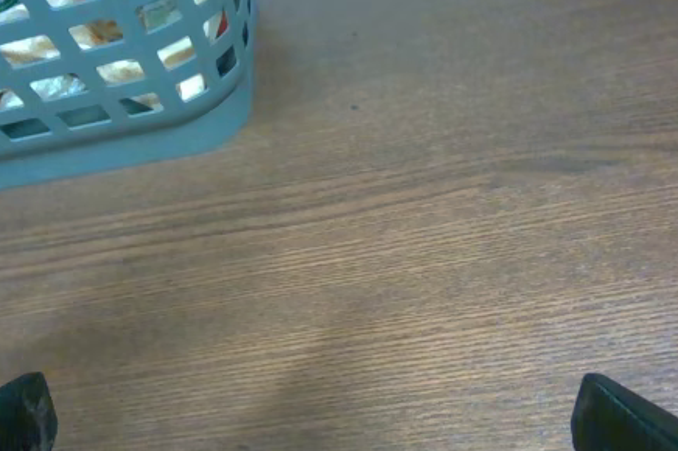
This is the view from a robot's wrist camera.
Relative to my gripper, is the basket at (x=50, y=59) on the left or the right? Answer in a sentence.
Compared with the jaws, the basket at (x=50, y=59) is off to the left.
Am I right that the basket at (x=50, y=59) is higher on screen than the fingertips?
Yes.
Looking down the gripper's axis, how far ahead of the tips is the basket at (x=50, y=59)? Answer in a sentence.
For the fingertips to be even with the basket at (x=50, y=59), the arm must advance 8 in.
